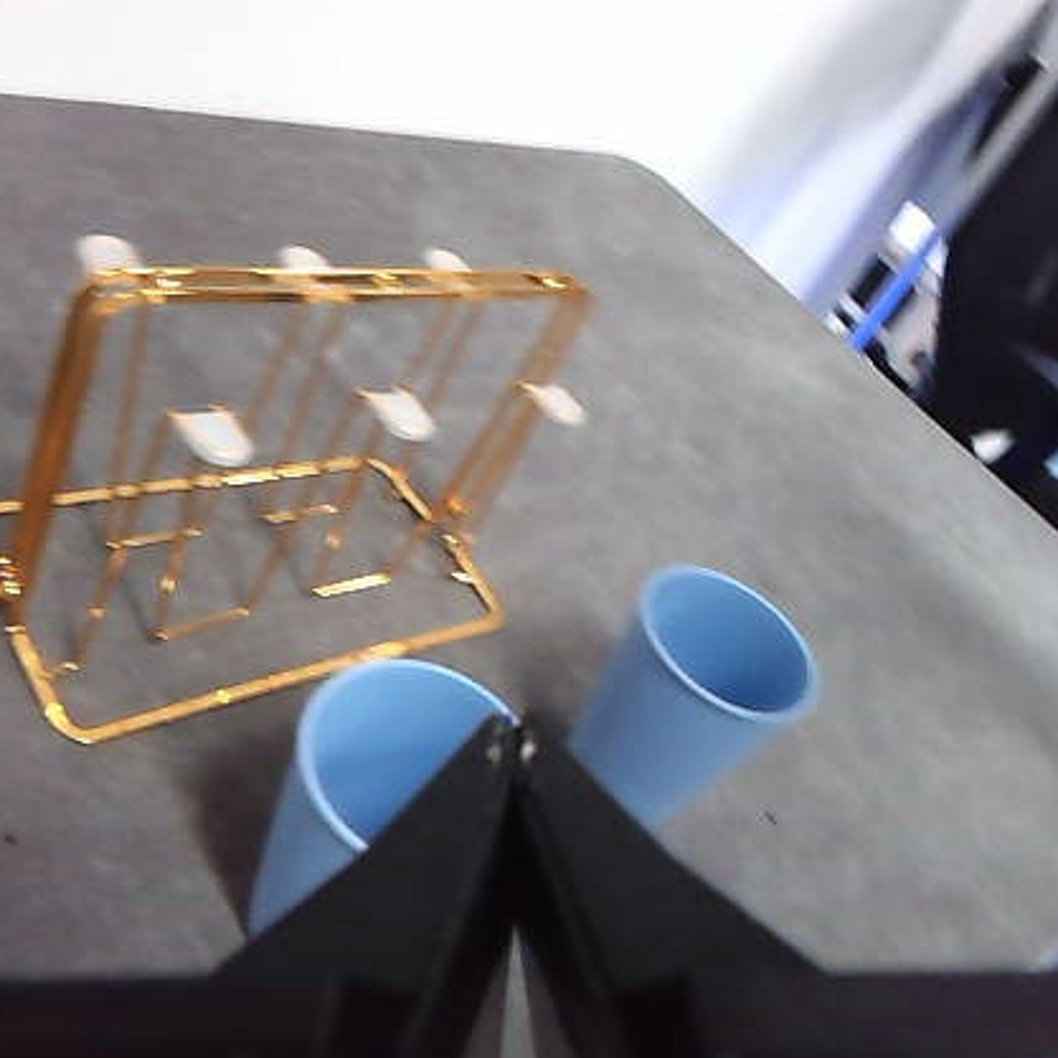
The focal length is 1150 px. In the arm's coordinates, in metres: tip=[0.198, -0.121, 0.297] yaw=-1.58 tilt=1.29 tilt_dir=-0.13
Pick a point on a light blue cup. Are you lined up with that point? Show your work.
Light blue cup: at (749, 683)
Going straight down, the gripper lands: below the image
Error right in the image ≈ 0.194 m
Error up in the image ≈ 0.260 m
Image right, in the arm's axes = (cos(yaw), sin(yaw)) = (cos(-1.58), sin(-1.58)) = (-0.009, -1.000)
Image up, in the arm's axes = (-sin(yaw), cos(yaw)) = (1.000, -0.009)
Move = error right · image right + error up · image up = 0.194 · (-0.009, -1.000) + 0.260 · (1.000, -0.009) = (0.258, -0.196) m
New position = tip + move = (0.198, -0.121) + (0.258, -0.196) = (0.456, -0.317) m
Length of the move = √(0.258² + (-0.196)²) = 0.324 m
Lined up (within 0.02 m)? 0.324 ≥ 0.02, so no
